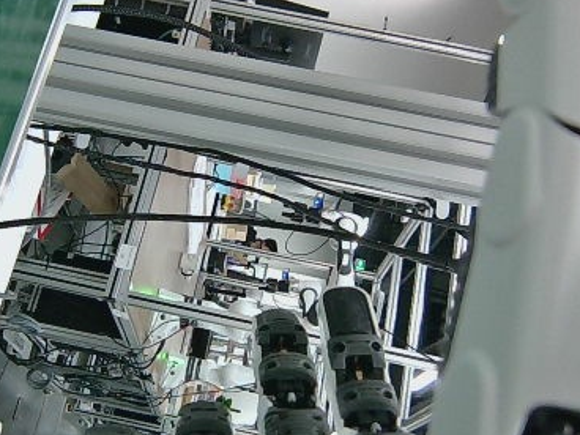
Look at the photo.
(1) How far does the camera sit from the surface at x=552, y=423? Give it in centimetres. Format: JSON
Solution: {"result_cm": 6.8}
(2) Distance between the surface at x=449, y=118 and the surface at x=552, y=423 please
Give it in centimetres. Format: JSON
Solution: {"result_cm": 42.7}
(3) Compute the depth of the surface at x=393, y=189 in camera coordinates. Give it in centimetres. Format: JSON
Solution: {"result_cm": 47.4}
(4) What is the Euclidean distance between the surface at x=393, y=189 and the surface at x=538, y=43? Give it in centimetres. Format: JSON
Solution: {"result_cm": 39.2}
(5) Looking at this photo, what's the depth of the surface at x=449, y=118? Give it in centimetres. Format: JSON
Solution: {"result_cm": 48.1}
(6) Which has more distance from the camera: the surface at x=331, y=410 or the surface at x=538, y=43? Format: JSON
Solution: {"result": "surface at x=331, y=410"}
